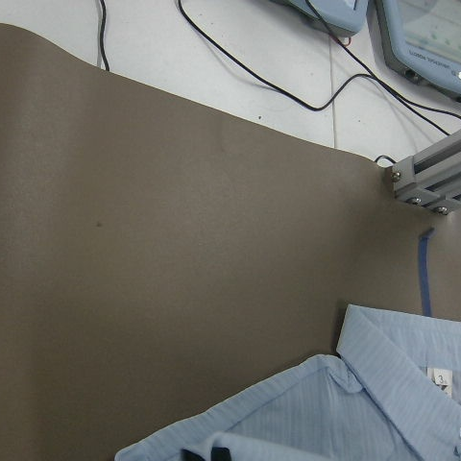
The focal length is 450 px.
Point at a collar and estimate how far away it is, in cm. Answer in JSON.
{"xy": [385, 346], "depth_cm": 32.8}
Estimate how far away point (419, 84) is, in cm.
66.0
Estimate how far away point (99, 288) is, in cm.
26.6
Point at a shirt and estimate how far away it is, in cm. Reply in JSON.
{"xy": [369, 403], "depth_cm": 31.3}
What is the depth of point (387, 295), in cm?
35.4
